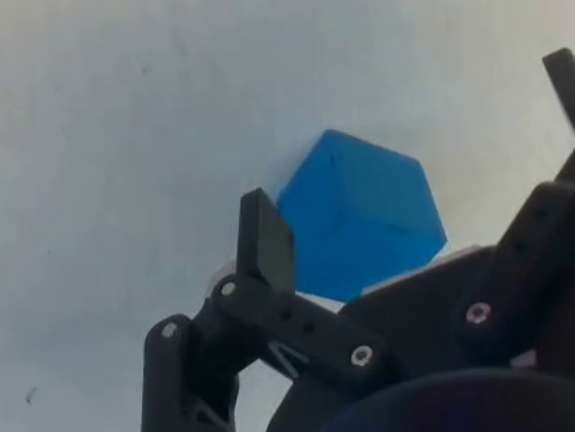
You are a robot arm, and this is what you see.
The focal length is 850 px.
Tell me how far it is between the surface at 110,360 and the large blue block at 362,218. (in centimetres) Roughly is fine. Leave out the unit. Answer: 19
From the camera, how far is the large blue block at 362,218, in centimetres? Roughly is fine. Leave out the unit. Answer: 33
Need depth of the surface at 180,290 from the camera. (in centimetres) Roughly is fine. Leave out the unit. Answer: 42
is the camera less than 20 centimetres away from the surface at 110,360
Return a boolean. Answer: false
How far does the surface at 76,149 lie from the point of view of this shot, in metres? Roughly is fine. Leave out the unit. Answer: 0.35
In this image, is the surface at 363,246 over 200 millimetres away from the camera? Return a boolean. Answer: true
